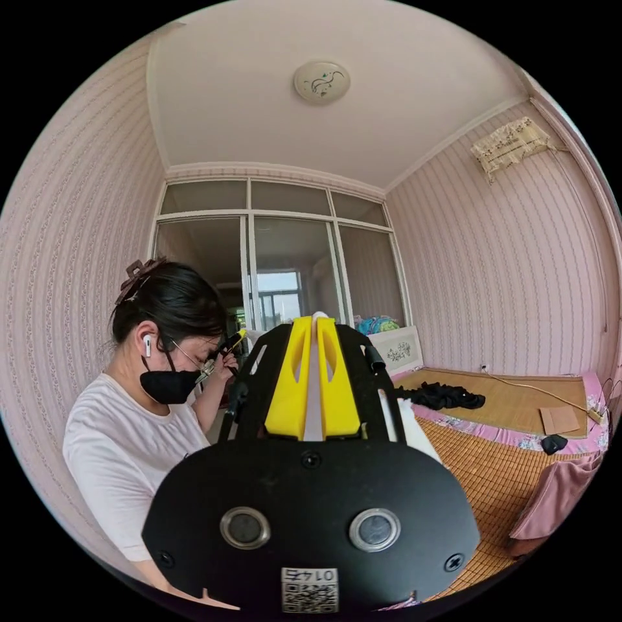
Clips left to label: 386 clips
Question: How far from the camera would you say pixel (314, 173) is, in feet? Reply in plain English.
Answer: About 5.7 ft from the camera.

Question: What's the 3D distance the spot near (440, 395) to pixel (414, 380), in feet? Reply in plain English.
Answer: Roughly 1.7 ft.

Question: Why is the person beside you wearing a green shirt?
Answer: The person's shirt is actually white, not green.

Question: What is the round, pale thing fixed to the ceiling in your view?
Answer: A ceiling light

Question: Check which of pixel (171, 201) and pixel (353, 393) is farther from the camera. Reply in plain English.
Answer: Pixel (171, 201).

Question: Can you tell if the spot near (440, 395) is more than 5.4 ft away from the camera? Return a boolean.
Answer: False

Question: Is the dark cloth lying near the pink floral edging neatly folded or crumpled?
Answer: It is crumpled in a loose heap.

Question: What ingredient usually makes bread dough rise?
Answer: Yeast

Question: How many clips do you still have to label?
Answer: There are 386 clips left to label.

